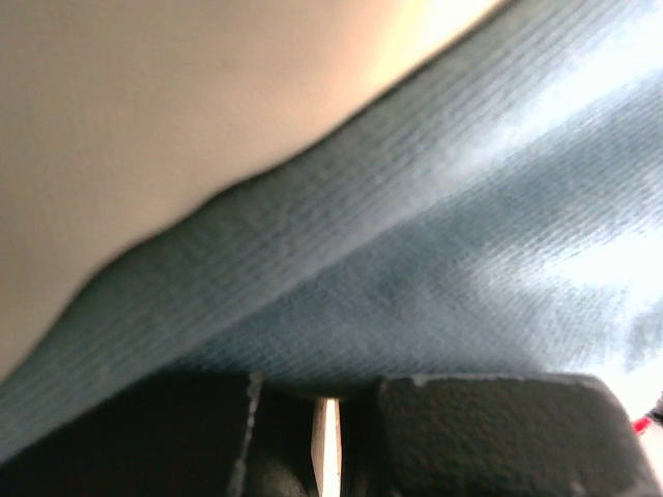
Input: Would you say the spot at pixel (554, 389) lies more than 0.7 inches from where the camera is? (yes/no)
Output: yes
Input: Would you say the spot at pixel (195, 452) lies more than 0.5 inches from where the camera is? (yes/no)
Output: yes
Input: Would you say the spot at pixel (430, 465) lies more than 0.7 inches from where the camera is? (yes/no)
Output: yes
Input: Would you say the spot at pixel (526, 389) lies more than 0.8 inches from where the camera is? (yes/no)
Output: yes
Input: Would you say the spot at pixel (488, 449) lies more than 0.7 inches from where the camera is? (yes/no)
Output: yes
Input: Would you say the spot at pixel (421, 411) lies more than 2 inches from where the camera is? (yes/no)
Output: no
